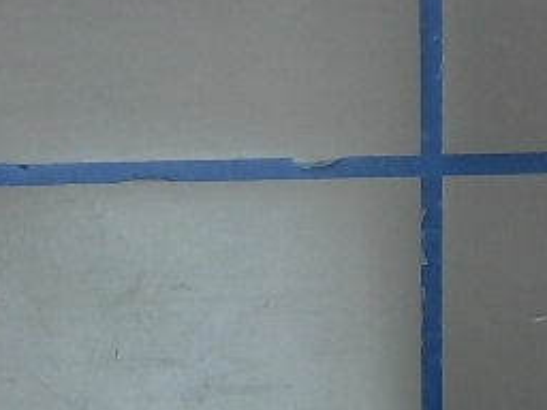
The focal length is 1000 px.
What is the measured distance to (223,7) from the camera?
0.462 meters

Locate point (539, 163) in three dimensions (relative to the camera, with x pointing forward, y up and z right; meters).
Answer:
(0.455, 0.019, 0.122)

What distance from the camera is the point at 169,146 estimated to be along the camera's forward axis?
18.49 inches

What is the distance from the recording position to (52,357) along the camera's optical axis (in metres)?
0.484

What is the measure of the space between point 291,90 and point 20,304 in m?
0.164

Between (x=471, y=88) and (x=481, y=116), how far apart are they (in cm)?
1.3

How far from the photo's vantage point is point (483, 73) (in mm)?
454

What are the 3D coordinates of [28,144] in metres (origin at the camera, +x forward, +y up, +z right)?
(0.476, 0.028, -0.112)

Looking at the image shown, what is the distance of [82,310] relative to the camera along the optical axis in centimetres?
48.0

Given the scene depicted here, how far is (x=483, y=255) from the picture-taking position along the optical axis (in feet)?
1.512

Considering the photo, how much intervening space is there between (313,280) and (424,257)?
0.053 meters

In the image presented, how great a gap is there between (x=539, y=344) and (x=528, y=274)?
3.4 centimetres

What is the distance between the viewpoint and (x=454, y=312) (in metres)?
0.464

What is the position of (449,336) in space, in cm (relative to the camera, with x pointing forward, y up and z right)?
(46.6, -6.2, 8.3)

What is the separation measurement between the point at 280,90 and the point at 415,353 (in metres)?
0.138

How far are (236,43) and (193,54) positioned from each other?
2.0 cm

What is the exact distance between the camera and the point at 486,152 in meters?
0.457

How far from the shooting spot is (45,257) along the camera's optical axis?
1.574 ft
